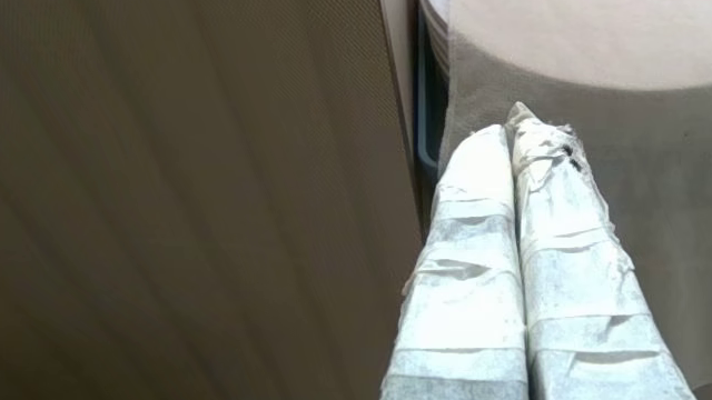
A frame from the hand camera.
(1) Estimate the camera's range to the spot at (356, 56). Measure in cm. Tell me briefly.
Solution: 30.8cm or so.
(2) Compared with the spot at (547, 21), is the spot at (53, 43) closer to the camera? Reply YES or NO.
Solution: YES
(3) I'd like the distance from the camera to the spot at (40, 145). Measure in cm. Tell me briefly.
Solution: That's 36.4cm.
